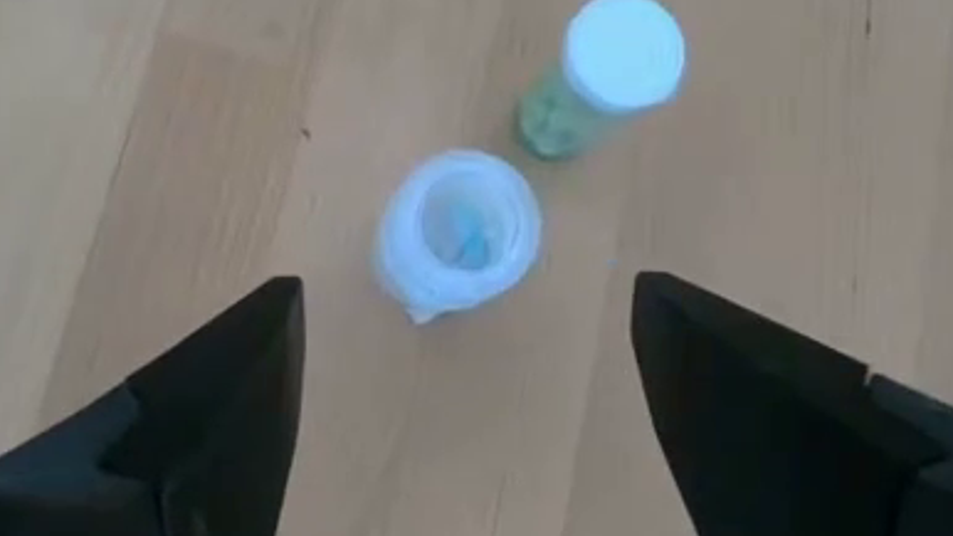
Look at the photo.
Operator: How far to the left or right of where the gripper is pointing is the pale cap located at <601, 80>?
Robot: Just about 3.1 centimetres right.
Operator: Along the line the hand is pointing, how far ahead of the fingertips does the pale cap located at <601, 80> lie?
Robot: About 7.2 centimetres, forward only.
